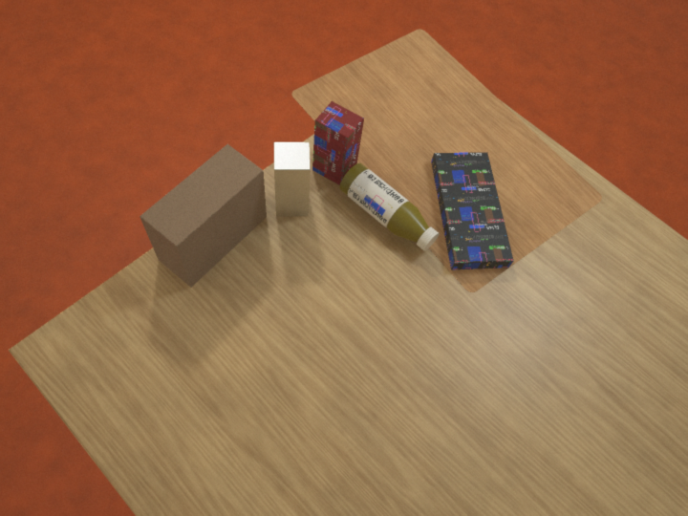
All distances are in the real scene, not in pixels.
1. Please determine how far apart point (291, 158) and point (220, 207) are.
11.0 cm.
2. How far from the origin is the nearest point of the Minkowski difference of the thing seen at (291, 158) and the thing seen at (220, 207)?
1.3 cm.
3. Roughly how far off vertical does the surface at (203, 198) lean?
90°.
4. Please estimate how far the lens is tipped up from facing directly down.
28°.
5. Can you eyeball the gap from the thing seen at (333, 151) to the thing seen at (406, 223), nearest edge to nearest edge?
0.8 cm.
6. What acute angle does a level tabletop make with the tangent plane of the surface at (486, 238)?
0°.
